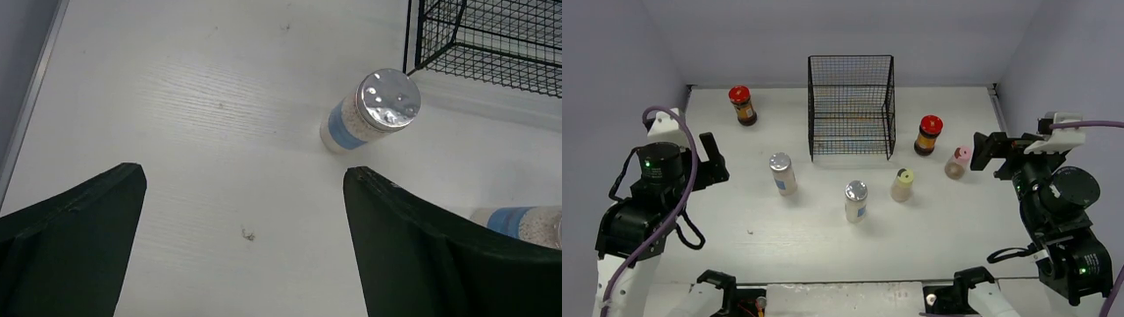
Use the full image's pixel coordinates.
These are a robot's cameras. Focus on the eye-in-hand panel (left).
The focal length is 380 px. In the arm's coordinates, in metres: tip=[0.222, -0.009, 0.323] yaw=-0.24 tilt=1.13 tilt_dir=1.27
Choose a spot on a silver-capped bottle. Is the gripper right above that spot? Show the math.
Silver-capped bottle: at (370, 114)
Spot straight below the gripper: (223, 208)
Gap right in the picture ≈ 0.124 m
Gap up in the picture ≈ 0.076 m
Picture right, in the arm's axes = (cos(yaw), sin(yaw)) = (cos(-0.24), sin(-0.24)) = (0.971, -0.238)
Picture up, in the arm's axes = (-sin(yaw), cos(yaw)) = (0.238, 0.971)
Move = gap right · picture right + gap up · picture up = 0.124 · (0.971, -0.238) + 0.076 · (0.238, 0.971) = (0.138, 0.044) m
Target = tip + move = (0.222, -0.009) + (0.138, 0.044) = (0.360, 0.035) m
Distance to move = √(0.138² + 0.044²) = 0.145 m
Lined up (within 0.02 m)? 0.145 ≥ 0.02, so no
